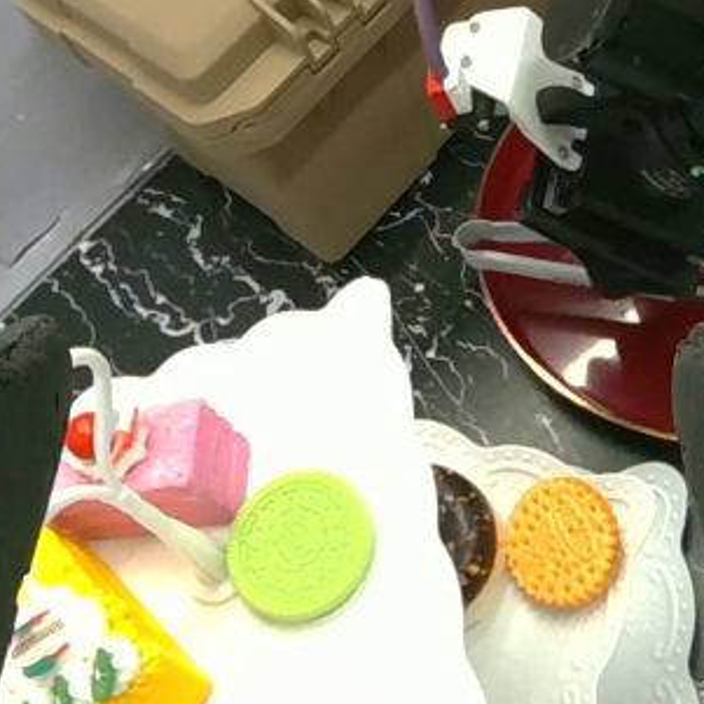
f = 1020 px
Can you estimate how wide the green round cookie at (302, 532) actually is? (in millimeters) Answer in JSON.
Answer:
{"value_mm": 43}
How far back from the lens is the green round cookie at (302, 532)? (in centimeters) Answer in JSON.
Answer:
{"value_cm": 29.2}
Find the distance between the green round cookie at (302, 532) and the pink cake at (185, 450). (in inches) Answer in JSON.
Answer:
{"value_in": 1.6}
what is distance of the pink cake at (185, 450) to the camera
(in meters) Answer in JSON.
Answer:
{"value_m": 0.294}
